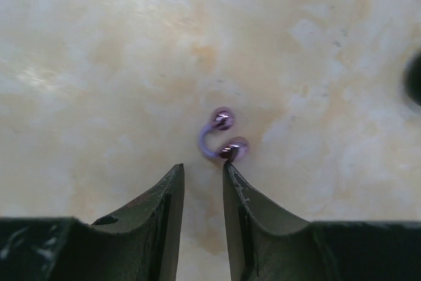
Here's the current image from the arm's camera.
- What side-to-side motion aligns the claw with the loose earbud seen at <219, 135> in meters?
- Right by 0.010 m
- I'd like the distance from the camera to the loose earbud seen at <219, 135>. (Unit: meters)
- 0.150 m
